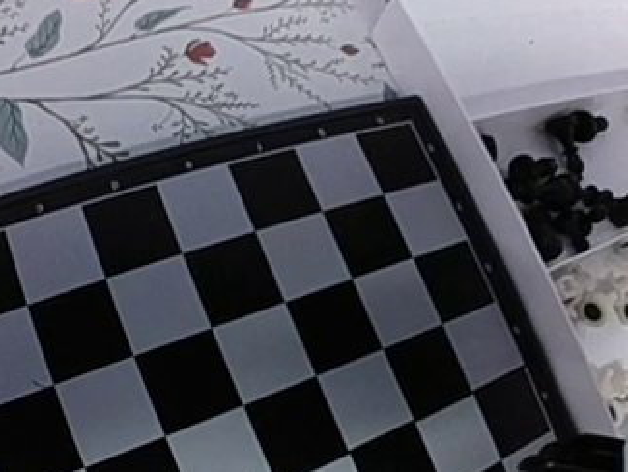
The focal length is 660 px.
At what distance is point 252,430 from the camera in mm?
236

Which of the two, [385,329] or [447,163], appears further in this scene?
[447,163]

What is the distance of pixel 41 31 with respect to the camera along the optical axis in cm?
29.0

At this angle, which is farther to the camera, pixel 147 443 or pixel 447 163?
pixel 447 163

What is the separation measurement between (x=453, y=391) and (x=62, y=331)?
0.159 meters

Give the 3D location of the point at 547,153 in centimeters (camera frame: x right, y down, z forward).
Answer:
(13.1, -4.8, 35.6)

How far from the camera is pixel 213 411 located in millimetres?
234

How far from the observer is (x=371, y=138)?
11.93 inches

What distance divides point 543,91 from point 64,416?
316 mm

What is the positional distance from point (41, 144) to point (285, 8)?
0.148 metres

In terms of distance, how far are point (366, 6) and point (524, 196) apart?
0.452 feet

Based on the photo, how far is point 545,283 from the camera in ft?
0.926

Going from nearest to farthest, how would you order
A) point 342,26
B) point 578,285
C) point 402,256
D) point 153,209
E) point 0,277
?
point 0,277 → point 153,209 → point 402,256 → point 578,285 → point 342,26

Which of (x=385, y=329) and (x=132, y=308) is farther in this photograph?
(x=385, y=329)

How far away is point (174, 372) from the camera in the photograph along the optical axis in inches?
9.27

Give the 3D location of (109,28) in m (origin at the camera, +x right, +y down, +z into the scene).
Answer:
(-0.099, -0.103, 0.302)

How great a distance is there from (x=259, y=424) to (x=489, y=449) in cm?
10.1

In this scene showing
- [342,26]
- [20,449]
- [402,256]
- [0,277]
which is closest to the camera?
[20,449]

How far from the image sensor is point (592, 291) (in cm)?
32.6

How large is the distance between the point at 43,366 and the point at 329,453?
11.2 centimetres

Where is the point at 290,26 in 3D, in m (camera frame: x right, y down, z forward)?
(-0.012, -0.111, 0.336)

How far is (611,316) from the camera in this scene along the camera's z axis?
13.00 inches

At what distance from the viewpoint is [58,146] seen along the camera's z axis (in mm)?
272
